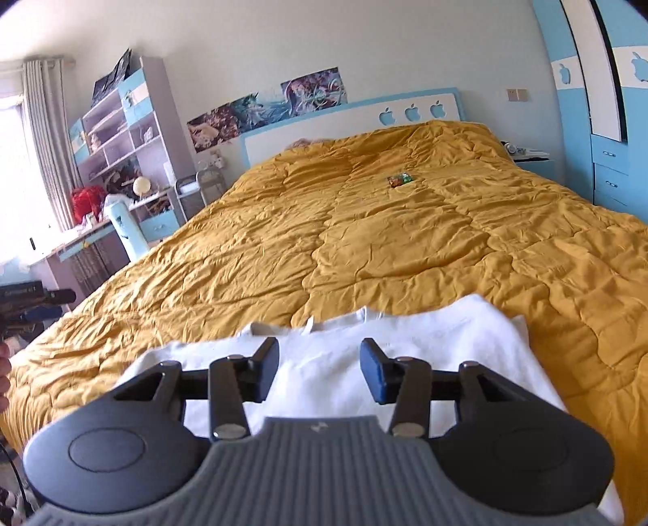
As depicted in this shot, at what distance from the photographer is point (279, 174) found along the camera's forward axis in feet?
5.439

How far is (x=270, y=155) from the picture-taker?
6.754ft

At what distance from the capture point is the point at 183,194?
1.906 m

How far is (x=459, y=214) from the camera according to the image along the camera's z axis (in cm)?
64.1

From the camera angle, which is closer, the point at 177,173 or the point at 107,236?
the point at 177,173

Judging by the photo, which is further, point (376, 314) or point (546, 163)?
point (546, 163)

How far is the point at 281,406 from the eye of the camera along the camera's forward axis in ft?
0.822

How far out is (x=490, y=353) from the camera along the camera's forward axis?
226 millimetres

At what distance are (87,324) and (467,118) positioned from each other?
7.475 feet

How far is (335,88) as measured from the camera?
5.937ft

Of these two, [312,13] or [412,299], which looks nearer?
[412,299]

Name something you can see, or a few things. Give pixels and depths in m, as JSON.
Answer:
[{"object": "white garment", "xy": [425, 340], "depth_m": 0.285}, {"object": "mustard-yellow quilt", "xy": [365, 243], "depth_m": 0.610}]

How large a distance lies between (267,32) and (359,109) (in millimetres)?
933

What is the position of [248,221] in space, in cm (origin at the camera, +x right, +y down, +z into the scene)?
(-29.1, -20.6, 121.4)

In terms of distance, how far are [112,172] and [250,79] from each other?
5.305 feet

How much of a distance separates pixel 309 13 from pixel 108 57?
2012mm

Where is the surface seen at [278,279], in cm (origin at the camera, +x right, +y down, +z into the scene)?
(-7.8, 1.5, 58.1)

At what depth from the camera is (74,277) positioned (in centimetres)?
210.4
